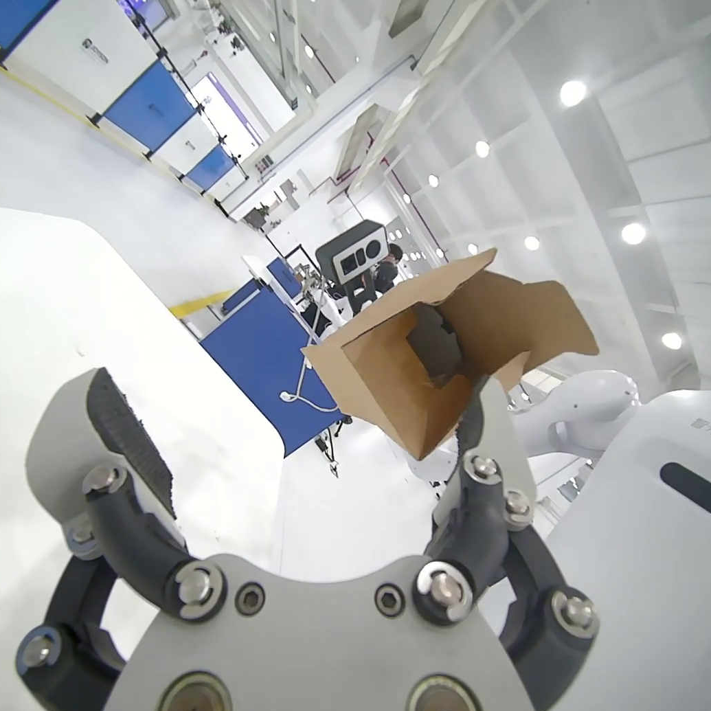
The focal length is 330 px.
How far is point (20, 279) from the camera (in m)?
0.38
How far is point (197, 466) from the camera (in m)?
0.45
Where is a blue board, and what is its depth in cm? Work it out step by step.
Pixel: (152, 109)
Edges: (128, 133), (177, 84)
Apparent span = √((177 - 128)² + (133 - 84)²) = 69 px
Physical span ≈ 77.2 cm
Distance from the camera = focal length · physical span / apparent span = 330 · 77.2 / 69 = 369.2 cm
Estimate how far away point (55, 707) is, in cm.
5.1
